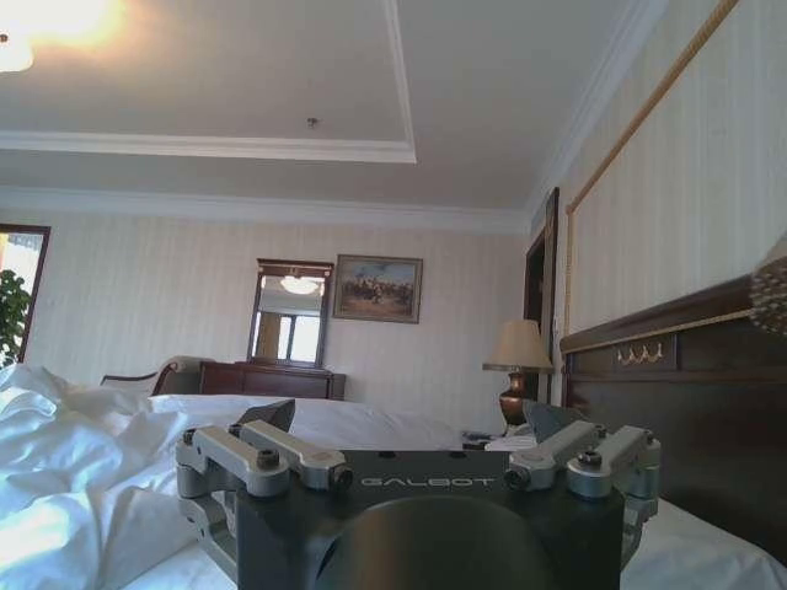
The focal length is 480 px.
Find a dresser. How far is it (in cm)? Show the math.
Location: (219, 377)
Opposite edges: (201, 377), (343, 383)
Apparent size = sqrt((343 - 201)^2 + (383 - 377)^2) = 142 px
Physical size ≈ 115.3 cm
Distance from the camera = focal length * physical size / apparent size = 480 * 115.3 / 142 = 389.7 cm
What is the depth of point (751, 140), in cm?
107.8
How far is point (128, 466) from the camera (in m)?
0.937
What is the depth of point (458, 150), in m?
3.255
